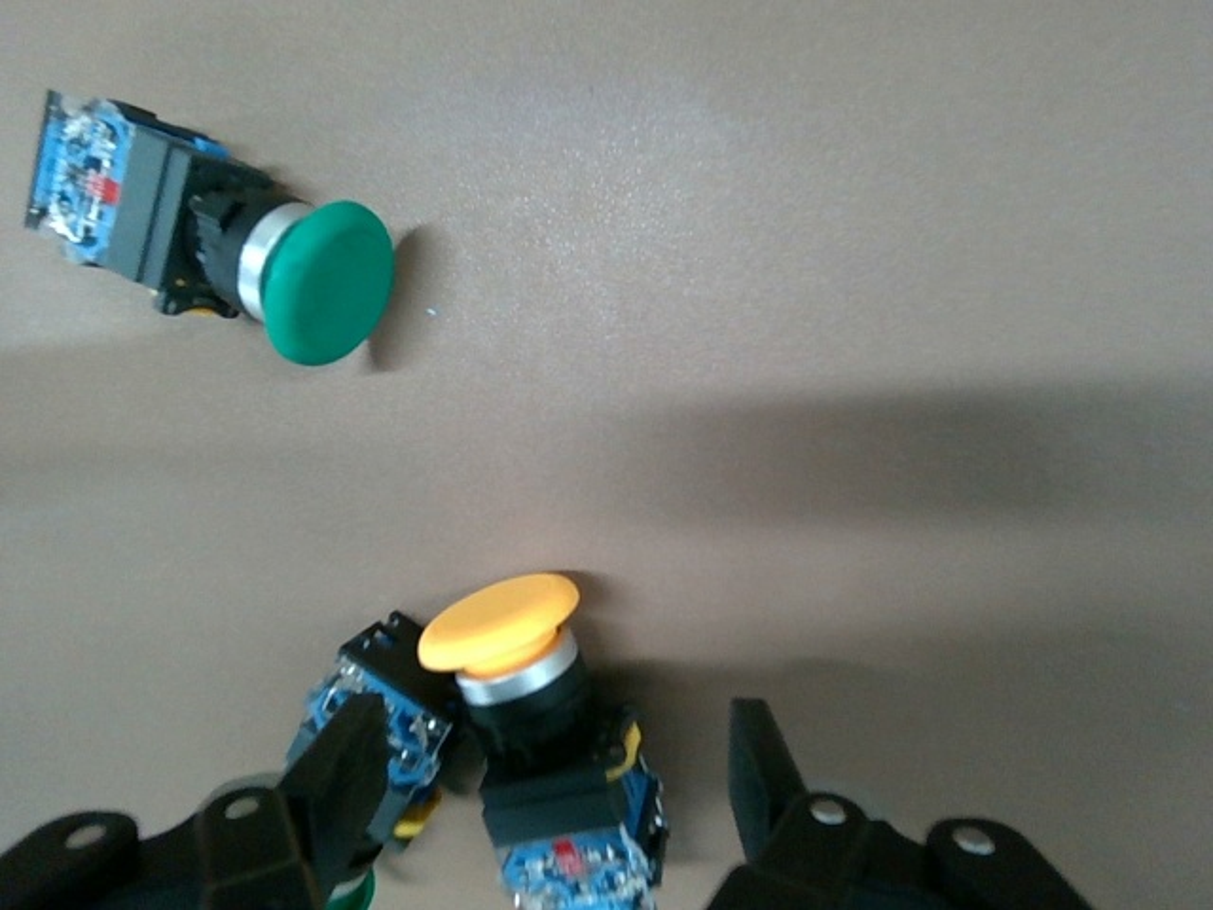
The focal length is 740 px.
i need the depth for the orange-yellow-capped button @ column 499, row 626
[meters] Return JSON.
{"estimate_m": 0.156}

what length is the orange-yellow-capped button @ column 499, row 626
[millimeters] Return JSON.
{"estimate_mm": 37}

